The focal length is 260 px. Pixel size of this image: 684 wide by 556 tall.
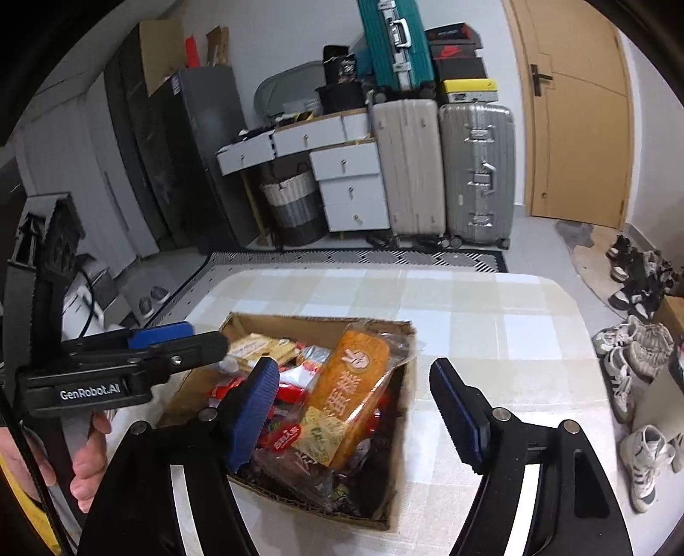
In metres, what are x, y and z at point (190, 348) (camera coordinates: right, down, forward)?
(-0.100, 0.032, 0.134)

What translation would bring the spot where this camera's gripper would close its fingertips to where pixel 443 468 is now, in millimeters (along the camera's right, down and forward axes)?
(86, 133, 79)

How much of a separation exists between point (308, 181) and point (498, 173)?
1140 mm

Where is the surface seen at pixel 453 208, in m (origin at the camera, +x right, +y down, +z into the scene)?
(0.523, -0.467, 1.278)

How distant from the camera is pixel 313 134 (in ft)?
4.011

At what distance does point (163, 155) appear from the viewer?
147.9 centimetres

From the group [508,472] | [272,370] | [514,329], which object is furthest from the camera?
[514,329]

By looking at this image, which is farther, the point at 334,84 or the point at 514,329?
the point at 334,84

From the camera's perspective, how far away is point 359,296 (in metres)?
0.444

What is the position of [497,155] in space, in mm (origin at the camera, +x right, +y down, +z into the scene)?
(678, -673, 986)

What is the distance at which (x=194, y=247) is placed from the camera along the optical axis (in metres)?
2.212

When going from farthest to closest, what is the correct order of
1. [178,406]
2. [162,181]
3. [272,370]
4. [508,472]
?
[162,181]
[178,406]
[272,370]
[508,472]

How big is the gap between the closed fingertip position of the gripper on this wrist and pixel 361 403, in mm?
43

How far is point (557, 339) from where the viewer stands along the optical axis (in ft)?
0.934

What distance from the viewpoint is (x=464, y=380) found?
0.923ft

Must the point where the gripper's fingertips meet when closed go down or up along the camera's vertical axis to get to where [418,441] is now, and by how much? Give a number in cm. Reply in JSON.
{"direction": "down", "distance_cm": 11.4}

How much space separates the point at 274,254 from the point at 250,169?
0.639 metres

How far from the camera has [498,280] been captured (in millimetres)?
400

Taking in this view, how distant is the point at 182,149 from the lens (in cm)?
138.5

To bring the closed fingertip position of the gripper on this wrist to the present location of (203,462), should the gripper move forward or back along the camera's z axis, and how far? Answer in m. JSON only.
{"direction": "back", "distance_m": 0.072}

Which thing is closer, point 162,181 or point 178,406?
point 178,406

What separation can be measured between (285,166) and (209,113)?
768 mm

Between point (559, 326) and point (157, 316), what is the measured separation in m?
2.081

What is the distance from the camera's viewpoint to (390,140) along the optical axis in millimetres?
1139

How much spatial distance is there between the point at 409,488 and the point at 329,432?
13.3cm

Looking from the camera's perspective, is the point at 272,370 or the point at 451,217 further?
the point at 451,217

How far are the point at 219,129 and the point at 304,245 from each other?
1.122 m
